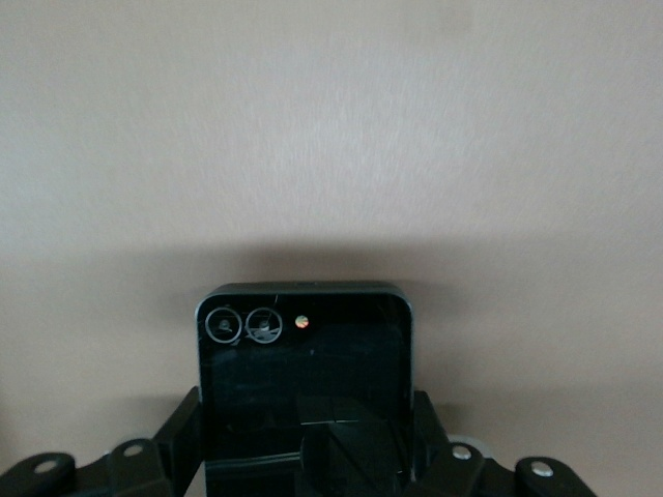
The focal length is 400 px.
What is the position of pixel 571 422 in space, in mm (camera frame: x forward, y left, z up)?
(153, -91, -66)

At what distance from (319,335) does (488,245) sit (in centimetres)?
7.0

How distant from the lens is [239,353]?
5.27 inches

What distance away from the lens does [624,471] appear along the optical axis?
0.155 meters

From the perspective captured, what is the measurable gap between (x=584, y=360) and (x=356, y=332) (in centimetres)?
9.0

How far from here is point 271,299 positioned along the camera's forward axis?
131mm

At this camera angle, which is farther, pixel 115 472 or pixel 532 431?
pixel 532 431

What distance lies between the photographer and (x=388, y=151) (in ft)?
0.475

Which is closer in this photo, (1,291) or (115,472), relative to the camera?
(115,472)

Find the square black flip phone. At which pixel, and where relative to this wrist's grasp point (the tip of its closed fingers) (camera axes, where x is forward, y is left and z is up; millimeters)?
(305,358), offset (-30, 0, 27)

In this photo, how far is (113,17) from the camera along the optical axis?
0.466 ft

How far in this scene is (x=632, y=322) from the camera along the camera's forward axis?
0.488 feet

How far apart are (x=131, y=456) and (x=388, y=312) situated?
0.279 feet

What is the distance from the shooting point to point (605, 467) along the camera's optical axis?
0.155m

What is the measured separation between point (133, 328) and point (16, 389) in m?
0.055

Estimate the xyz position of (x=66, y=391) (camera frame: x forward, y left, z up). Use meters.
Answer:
(0.157, 0.106, -0.055)

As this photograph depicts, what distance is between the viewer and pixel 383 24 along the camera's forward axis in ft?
0.459
